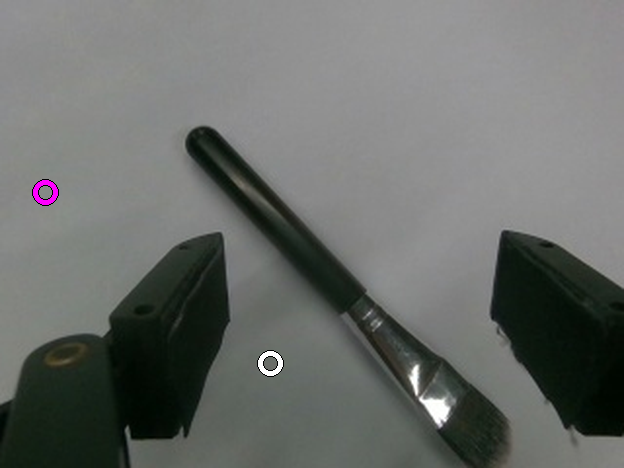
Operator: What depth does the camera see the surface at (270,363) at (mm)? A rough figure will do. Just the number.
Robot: 133
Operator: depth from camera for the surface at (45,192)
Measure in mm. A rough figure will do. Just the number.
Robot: 133
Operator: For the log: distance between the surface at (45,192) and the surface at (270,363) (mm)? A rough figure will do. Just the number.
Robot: 88
